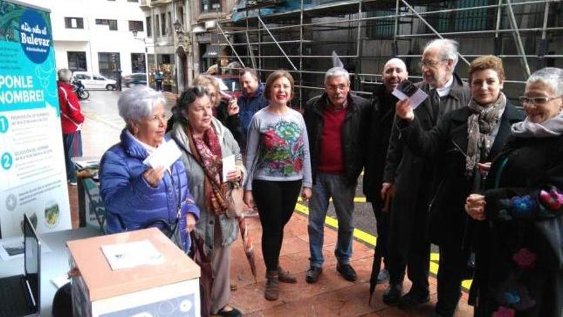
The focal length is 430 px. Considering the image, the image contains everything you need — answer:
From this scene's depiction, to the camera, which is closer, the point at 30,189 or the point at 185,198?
the point at 185,198

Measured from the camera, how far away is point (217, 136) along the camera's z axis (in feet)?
9.20

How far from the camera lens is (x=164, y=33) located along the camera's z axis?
32.2 meters

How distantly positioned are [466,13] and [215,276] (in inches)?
357

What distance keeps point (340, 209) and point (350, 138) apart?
1.93ft

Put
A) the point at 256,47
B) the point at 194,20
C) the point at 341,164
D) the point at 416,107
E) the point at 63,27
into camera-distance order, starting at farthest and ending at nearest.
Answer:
the point at 63,27, the point at 194,20, the point at 256,47, the point at 341,164, the point at 416,107

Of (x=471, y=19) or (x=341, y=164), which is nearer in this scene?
(x=341, y=164)

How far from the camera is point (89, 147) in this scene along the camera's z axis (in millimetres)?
9414

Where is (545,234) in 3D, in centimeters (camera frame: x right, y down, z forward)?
(122, 35, 199)

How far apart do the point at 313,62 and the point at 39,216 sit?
1306 cm

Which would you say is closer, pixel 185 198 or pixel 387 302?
pixel 185 198

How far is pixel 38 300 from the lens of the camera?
6.75ft

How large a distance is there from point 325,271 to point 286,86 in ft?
5.39

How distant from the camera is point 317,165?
3.43 m

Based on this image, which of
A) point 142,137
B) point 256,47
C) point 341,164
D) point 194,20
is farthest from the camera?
point 194,20

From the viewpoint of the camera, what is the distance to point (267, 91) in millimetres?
3230

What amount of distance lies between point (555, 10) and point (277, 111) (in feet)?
22.9

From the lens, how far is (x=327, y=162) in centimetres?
340

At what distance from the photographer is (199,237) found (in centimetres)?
272

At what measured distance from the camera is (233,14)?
687 inches

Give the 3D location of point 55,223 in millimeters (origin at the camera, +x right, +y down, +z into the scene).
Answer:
(-2062, 589, 3914)

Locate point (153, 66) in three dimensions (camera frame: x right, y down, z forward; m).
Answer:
(-9.93, -7.17, 33.41)

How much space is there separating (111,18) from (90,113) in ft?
98.3
